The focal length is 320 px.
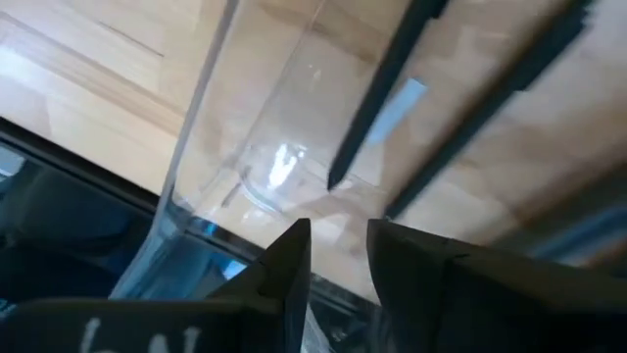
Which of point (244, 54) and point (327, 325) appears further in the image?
point (327, 325)

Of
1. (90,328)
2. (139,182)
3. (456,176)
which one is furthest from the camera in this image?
(139,182)

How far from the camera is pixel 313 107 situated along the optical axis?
172mm

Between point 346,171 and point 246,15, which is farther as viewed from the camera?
point 346,171

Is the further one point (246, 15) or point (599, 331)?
point (246, 15)

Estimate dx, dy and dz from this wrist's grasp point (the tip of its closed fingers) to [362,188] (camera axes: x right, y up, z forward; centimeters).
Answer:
(2.0, 1.0, 9.1)

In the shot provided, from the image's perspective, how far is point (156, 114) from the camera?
7.88 inches

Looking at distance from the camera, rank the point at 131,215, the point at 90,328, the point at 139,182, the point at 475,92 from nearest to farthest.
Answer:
the point at 90,328 < the point at 475,92 < the point at 139,182 < the point at 131,215

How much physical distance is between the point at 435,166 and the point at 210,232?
0.597 feet

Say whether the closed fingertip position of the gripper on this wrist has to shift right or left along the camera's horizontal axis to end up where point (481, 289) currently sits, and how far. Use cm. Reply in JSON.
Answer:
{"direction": "right", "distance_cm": 1.7}

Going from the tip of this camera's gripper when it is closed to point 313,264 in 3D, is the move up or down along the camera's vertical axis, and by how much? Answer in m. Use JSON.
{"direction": "down", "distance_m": 0.054}

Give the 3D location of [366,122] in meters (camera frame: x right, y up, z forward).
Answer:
(0.028, 0.028, 0.169)

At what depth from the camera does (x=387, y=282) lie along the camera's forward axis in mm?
91

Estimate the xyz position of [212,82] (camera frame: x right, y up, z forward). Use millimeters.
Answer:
(-56, 51, 177)

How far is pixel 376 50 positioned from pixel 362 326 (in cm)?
21.8

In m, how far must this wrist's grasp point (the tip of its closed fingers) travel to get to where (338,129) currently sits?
0.081

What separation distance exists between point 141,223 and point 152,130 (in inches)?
4.04

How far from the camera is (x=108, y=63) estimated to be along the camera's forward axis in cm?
18.4

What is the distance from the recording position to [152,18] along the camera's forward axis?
16.1 cm

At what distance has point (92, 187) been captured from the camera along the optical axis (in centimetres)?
25.8

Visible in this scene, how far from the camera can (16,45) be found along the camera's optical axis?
0.625 feet

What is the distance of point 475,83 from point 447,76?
1.3 centimetres

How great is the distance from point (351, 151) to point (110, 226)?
0.775ft

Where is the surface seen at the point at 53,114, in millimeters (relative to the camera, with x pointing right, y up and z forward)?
(-180, 42, 221)

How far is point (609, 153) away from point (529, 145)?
0.035 m

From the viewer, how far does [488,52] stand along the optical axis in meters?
0.136

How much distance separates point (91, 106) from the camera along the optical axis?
20.8cm
